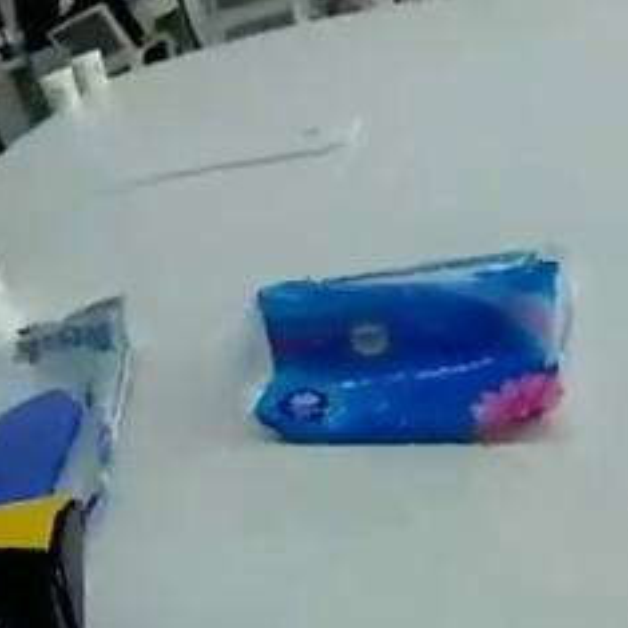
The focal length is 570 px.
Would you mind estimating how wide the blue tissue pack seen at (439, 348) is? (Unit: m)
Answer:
Approx. 0.075 meters
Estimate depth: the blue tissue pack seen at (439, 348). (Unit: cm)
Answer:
Approx. 24.1 centimeters
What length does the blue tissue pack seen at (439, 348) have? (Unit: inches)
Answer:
Approx. 5.0 inches
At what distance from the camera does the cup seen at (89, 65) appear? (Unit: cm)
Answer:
Approx. 102.4 centimeters
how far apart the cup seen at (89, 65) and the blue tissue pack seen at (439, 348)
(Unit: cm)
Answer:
Approx. 107.5 centimeters
